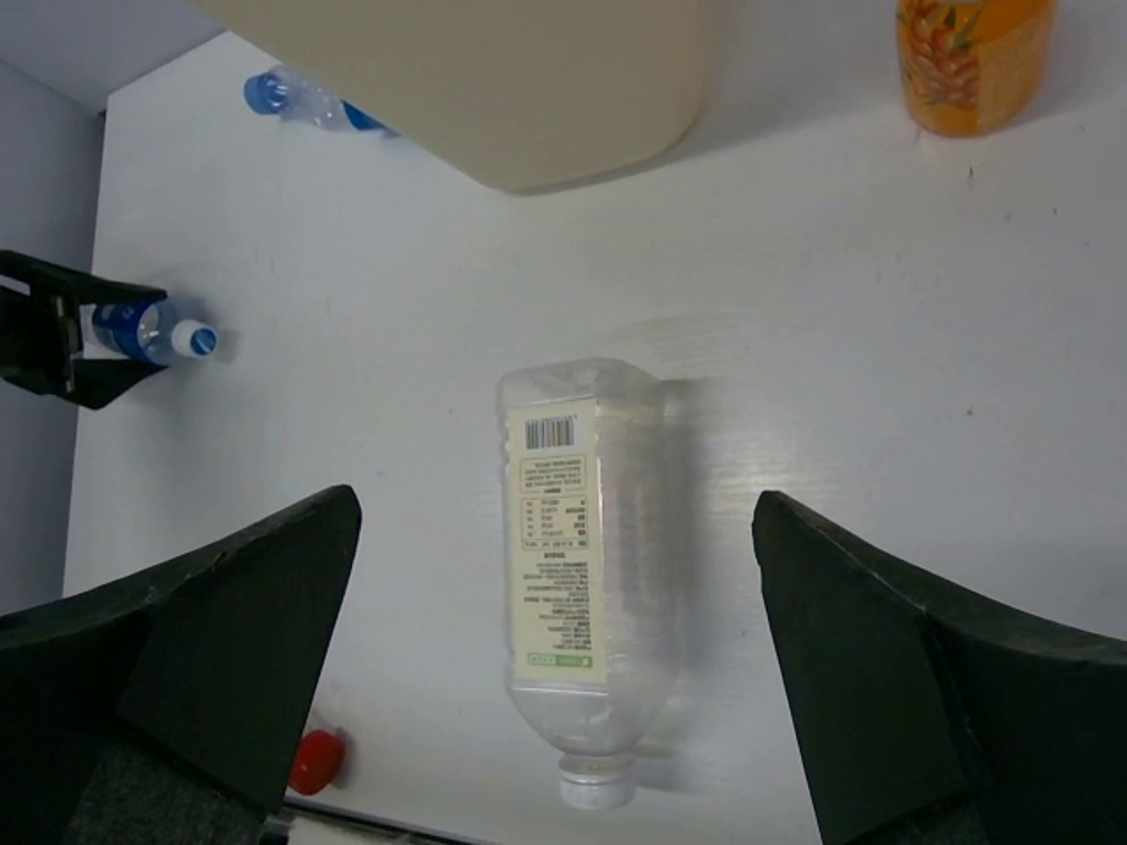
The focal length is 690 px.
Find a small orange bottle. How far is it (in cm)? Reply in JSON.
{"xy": [972, 53], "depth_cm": 28.7}
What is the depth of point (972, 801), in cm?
6.9
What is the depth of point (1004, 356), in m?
0.332
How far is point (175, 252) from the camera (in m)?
0.671
